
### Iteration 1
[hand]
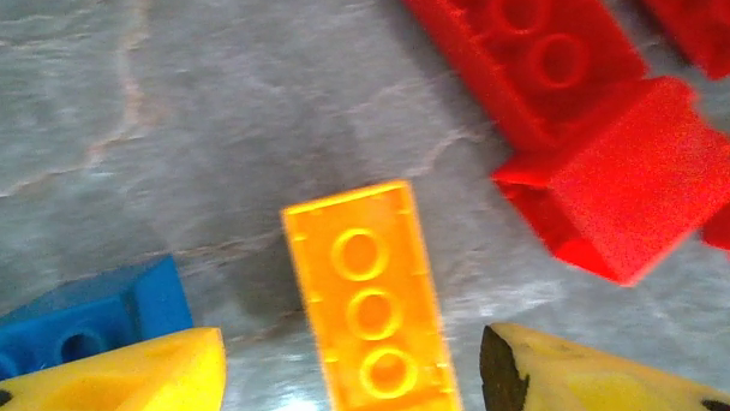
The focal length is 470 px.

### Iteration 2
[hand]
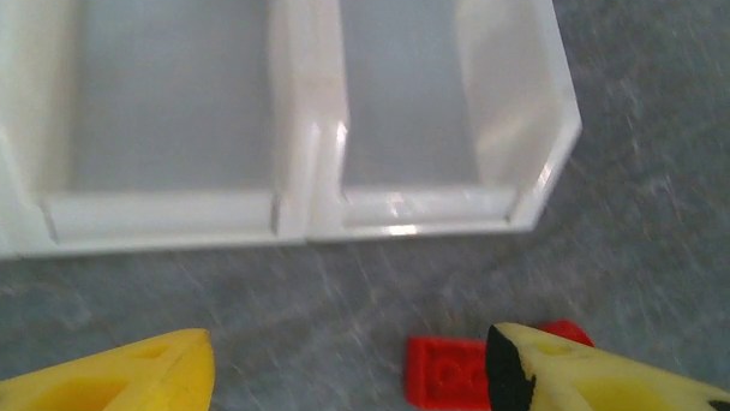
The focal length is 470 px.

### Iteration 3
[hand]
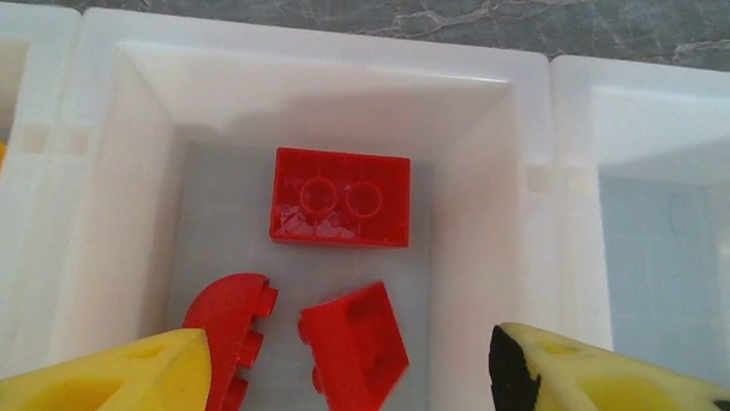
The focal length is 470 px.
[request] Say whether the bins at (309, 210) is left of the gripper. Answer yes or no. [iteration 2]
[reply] yes
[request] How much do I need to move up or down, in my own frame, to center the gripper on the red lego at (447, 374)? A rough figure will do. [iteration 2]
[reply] Shift 11 cm down to line up.
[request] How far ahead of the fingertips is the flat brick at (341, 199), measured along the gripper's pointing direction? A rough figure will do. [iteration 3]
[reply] Roughly 7 cm ahead of the tips.
